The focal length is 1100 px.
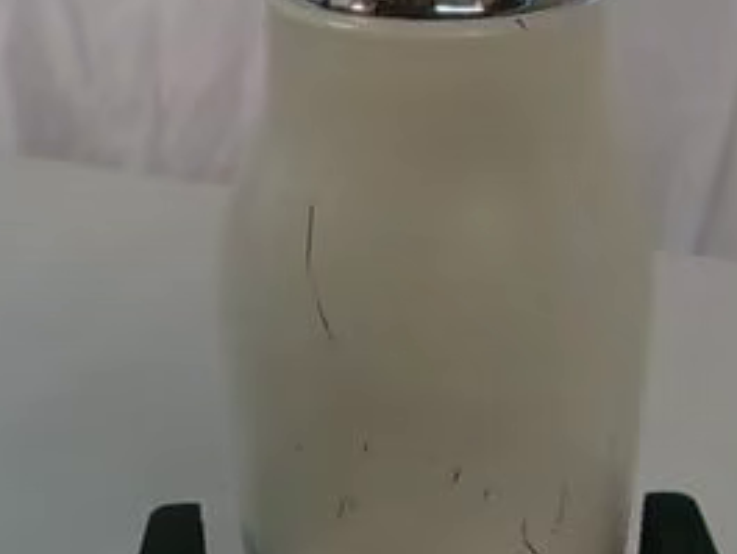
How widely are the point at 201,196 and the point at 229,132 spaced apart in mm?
81

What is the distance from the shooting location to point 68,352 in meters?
0.449

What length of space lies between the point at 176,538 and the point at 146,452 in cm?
22.4

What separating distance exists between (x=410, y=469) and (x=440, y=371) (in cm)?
1.6

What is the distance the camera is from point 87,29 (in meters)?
0.648

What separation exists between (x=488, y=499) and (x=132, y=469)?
0.821 feet

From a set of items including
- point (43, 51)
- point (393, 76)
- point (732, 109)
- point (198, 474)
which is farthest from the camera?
point (43, 51)

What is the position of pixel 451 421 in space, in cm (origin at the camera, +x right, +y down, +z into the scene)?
(1.1, 1.9, 14.8)

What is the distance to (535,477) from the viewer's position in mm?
156

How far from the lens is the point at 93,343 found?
455 millimetres

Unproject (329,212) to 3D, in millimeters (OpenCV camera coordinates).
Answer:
(-5, -8, 143)

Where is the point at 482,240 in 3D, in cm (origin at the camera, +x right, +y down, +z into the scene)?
(1.5, -0.5, 14.0)

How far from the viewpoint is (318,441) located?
0.511 ft

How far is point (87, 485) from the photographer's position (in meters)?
0.376

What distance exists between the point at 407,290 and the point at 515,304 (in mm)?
15

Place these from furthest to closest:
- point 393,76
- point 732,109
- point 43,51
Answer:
point 43,51 → point 732,109 → point 393,76

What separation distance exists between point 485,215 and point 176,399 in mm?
297

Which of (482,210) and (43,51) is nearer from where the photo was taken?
(482,210)

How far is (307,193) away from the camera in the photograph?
14.5 cm

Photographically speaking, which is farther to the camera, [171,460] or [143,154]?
[143,154]

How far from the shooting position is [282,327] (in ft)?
0.513

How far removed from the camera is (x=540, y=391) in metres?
0.150
